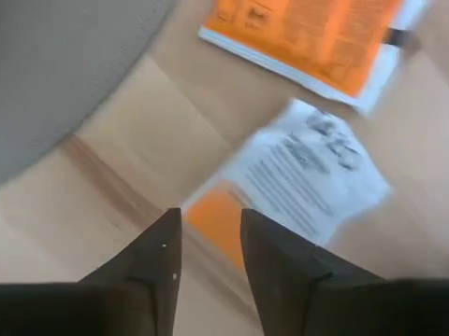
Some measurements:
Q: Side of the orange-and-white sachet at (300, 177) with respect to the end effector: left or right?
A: For the orange-and-white sachet at (300, 177), it's right.
